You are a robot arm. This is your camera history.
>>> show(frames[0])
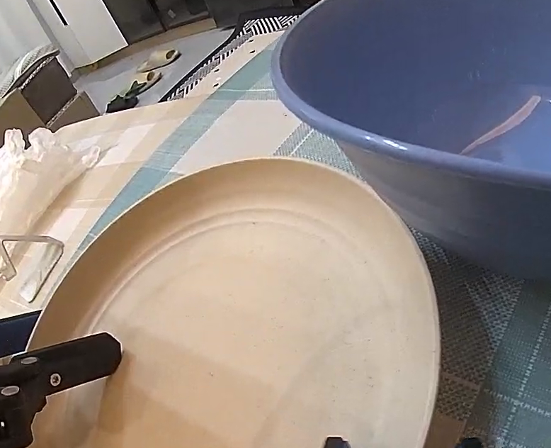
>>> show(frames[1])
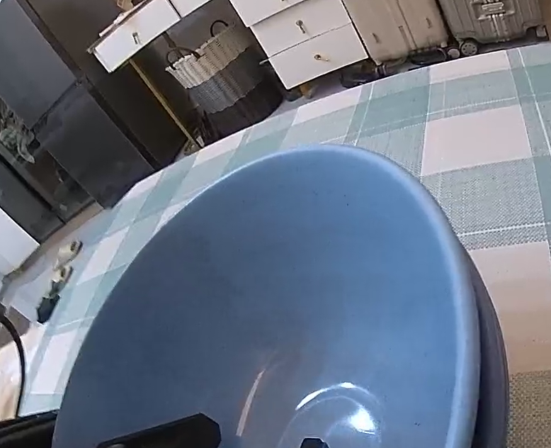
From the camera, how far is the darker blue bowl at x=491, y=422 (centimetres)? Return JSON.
{"estimate_cm": 6.4}
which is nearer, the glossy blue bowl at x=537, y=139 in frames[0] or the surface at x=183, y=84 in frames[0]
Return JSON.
{"estimate": "glossy blue bowl at x=537, y=139 in frames[0]"}
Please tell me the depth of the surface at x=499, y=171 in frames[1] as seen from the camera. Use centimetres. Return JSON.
{"estimate_cm": 27.9}
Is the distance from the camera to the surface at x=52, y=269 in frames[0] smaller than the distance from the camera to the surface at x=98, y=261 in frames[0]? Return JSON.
{"estimate": false}
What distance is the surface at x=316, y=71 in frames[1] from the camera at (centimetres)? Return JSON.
{"estimate_cm": 186.1}
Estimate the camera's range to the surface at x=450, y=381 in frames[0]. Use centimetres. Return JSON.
{"estimate_cm": 12.3}
